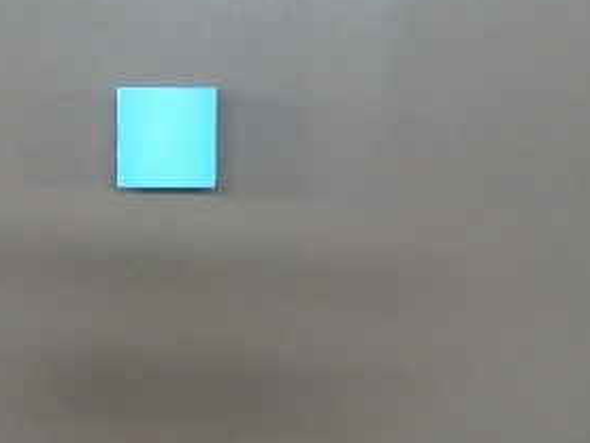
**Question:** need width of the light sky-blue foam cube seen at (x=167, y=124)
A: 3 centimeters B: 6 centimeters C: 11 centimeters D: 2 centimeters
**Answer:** B

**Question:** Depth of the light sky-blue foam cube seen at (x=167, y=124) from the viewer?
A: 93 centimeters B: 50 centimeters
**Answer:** B

